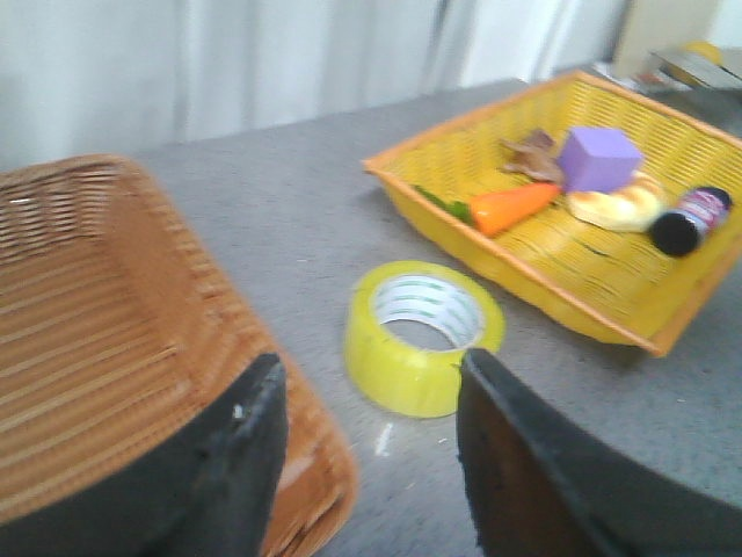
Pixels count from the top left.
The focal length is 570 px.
**Question:** how far is the brown wicker basket at (128, 331) off the gripper centerline, left or right? (in inches)
**Answer:** 6.4 inches to the left.

**Question:** Sideways adjustment for the tape? (in inches)
**Answer:** 1.0 inches to the right.

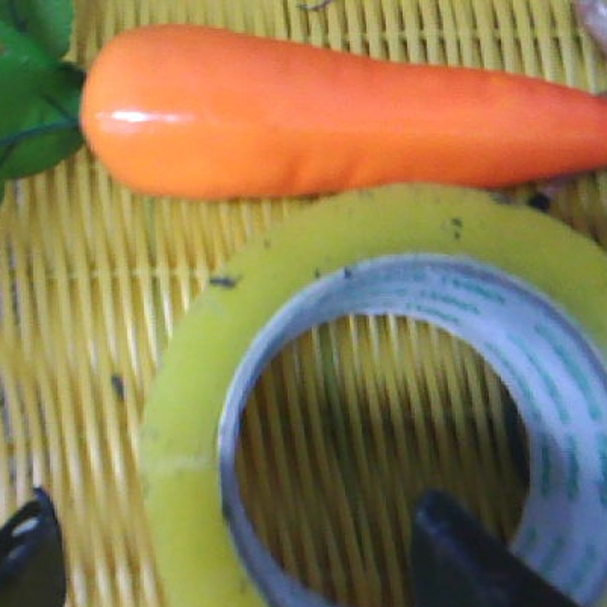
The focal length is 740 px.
**Question:** how far is the carrot at (197, 112) off the gripper centerline, left or right? (in inches)
**Answer:** 0.3 inches to the left.

**Question:** Sideways adjustment for the green leaf at (32, 29)? (in inches)
**Answer:** 1.9 inches to the left.

